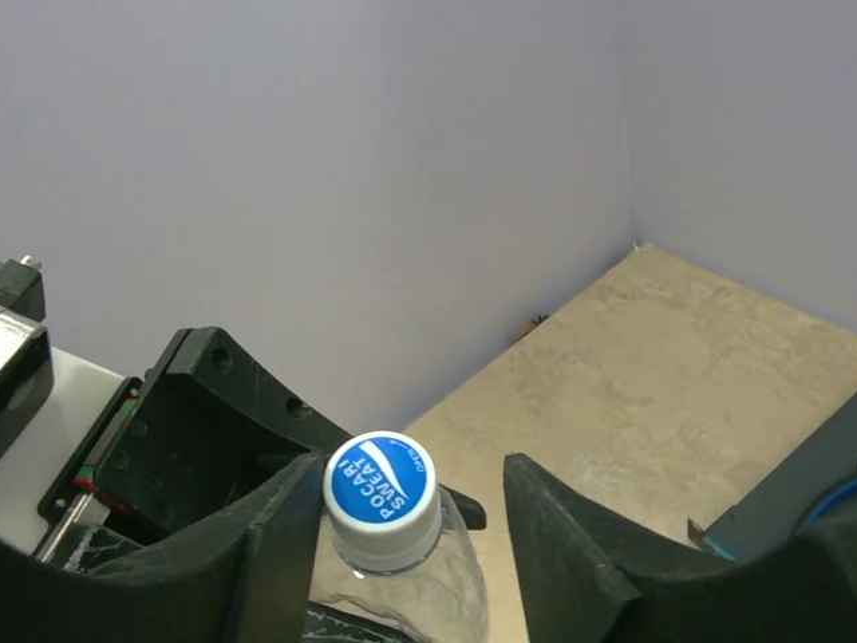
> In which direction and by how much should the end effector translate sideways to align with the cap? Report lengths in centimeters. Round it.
1 cm to the left
